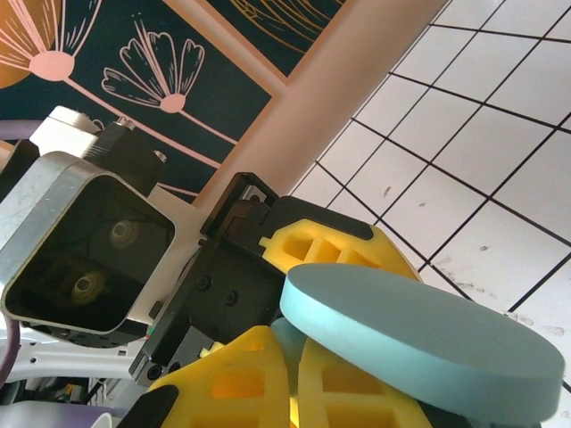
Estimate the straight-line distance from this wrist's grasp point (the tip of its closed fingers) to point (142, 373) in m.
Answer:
0.082

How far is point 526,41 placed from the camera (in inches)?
17.75

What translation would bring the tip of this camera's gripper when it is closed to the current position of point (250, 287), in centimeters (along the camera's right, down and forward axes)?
(-1.9, -0.2, 7.3)

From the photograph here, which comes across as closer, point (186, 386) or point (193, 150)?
point (186, 386)

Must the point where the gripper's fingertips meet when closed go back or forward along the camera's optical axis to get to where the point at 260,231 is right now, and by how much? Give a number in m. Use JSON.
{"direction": "forward", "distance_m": 0.062}

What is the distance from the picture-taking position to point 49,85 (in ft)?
1.665

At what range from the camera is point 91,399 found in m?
0.889

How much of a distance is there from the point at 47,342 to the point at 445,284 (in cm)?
43.7

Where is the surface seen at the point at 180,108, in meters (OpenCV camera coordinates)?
(-0.177, -0.185, 0.594)

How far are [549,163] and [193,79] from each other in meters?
0.510

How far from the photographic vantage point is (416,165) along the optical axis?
0.491 meters

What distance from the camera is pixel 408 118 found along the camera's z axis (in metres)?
0.540

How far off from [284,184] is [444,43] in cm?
36.4

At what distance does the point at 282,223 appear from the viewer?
5.97 inches

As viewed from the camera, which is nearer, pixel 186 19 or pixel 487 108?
pixel 487 108

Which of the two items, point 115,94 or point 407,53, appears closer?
point 115,94

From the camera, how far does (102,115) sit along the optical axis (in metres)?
0.553

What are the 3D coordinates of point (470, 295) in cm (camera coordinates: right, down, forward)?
(19.6, 8.2, 37.0)

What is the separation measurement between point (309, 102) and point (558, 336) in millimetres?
525

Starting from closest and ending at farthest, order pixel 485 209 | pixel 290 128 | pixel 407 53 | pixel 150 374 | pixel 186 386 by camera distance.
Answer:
pixel 186 386 < pixel 150 374 < pixel 485 209 < pixel 407 53 < pixel 290 128

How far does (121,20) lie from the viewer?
19.84 inches

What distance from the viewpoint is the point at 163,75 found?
0.559 m

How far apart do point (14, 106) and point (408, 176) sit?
0.572 meters

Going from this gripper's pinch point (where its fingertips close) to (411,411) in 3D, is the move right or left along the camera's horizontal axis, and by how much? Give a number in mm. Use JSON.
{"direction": "right", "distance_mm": 18}

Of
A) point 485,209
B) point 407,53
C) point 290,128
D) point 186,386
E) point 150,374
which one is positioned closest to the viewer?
point 186,386

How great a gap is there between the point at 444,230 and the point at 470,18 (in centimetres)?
35.5

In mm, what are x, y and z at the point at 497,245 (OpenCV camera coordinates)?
(226, 30, 372)
